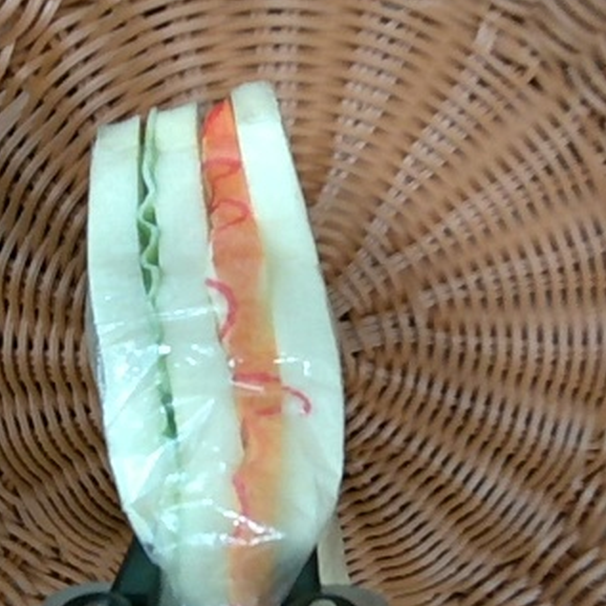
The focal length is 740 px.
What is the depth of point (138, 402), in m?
0.141
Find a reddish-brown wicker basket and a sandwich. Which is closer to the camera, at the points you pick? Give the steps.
Reddish-brown wicker basket: at (587, 232), depth ≈ 22.0 cm
Sandwich: at (213, 400), depth ≈ 14.0 cm
Comparison: 14.0 < 22.0
Answer: sandwich
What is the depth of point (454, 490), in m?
0.240
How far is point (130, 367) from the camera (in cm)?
14.3
